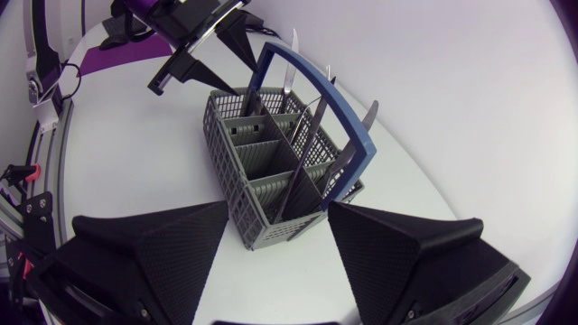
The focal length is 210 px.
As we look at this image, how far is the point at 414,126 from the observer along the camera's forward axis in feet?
1.909

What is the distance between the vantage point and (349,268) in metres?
0.082

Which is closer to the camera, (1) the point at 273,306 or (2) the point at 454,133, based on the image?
(1) the point at 273,306

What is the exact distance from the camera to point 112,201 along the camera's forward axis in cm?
23.5

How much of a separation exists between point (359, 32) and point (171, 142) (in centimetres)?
71.3

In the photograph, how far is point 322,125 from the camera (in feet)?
1.744

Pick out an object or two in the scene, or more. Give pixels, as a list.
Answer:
- basket (272, 171)

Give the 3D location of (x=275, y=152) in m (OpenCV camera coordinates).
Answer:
(-0.007, 0.000, 0.284)

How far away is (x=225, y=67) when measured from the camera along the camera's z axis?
22.91 inches

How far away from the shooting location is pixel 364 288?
0.215ft

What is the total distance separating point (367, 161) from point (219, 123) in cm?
18.5

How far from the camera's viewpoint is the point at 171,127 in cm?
36.8

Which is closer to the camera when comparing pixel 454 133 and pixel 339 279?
pixel 339 279

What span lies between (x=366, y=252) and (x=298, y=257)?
249 millimetres

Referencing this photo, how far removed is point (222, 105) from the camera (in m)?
0.316

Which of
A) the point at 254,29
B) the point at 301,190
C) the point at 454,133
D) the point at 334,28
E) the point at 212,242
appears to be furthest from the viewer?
the point at 254,29

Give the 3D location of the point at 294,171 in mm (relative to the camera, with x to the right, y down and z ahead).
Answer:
(17, 23, 245)

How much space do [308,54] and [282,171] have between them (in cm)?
75.1
